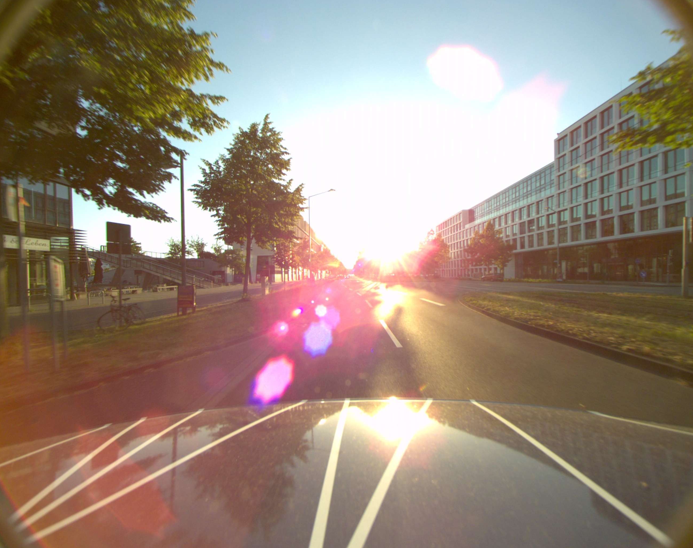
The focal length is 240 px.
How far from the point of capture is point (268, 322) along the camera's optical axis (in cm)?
790

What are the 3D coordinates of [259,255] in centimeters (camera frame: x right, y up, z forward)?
(-2210, 478, 6251)

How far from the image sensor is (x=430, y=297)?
14.9 metres

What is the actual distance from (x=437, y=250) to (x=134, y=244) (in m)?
81.4

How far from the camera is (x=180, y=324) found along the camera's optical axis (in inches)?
322

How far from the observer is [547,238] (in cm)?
4985

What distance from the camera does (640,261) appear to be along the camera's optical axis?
104ft

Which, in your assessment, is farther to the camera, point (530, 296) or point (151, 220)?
point (530, 296)

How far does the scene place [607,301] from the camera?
1090cm

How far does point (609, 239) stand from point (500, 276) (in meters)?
19.0

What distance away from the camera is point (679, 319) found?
692cm

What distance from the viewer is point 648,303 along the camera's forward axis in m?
10.1

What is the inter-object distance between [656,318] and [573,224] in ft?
162

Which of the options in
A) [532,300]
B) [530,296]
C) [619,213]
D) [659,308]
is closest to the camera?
[659,308]

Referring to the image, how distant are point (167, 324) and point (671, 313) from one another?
16.9m

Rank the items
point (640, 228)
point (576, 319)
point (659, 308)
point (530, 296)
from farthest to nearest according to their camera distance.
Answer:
point (640, 228) > point (530, 296) > point (659, 308) > point (576, 319)

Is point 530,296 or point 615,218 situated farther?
point 615,218

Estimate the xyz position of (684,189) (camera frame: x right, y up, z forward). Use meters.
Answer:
(40.51, 10.10, 29.10)

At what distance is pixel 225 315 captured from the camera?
9793 mm

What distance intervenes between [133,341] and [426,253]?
50.8 metres

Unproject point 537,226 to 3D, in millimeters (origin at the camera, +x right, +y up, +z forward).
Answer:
(41183, 10267, 52480)

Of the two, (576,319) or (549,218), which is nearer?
(576,319)

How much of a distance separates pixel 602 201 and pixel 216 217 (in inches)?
2183
